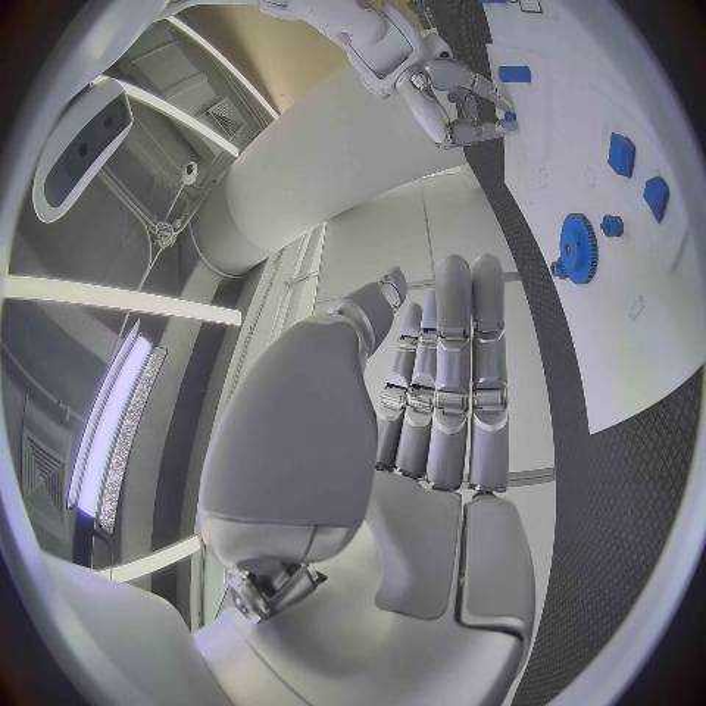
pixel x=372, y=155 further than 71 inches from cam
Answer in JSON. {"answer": false}
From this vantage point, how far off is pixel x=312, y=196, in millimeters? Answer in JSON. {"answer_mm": 1088}
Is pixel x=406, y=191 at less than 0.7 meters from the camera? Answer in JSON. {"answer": false}
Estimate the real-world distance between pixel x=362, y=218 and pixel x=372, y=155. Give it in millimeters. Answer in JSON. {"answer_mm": 853}
